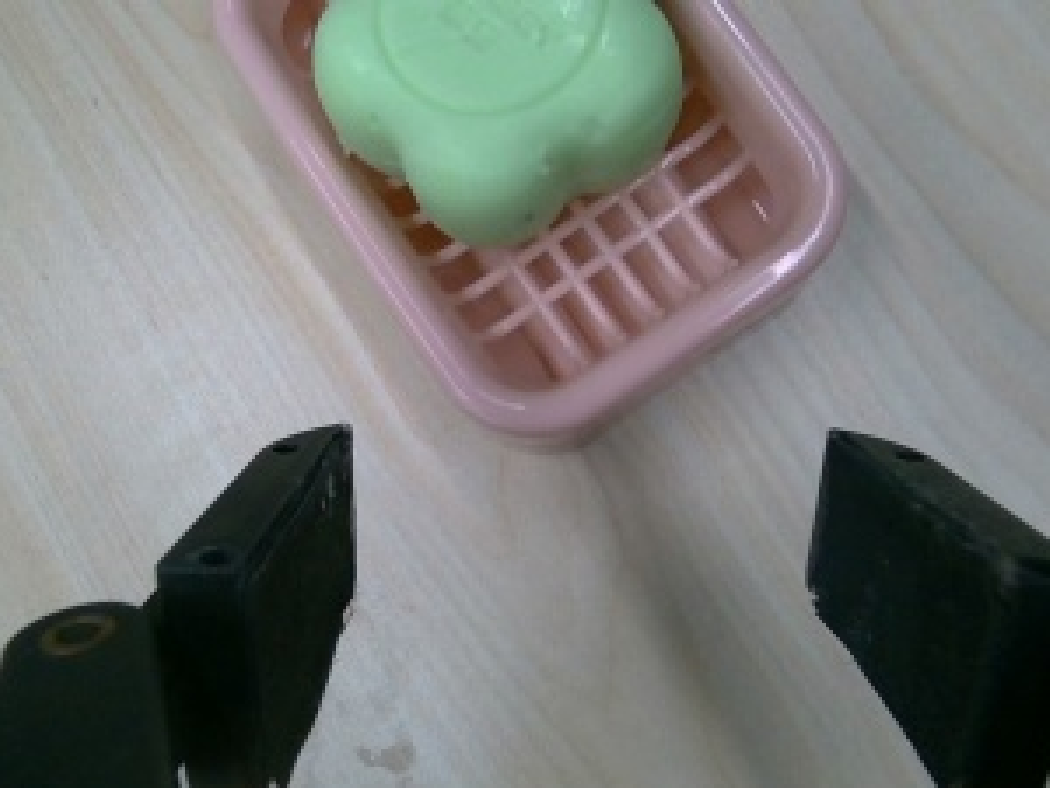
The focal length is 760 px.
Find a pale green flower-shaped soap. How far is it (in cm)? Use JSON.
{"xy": [502, 99], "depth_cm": 12.3}
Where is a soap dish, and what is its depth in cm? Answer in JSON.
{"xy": [558, 323], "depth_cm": 15.6}
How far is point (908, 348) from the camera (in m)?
0.163
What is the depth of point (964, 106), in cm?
16.5
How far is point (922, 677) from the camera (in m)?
0.077
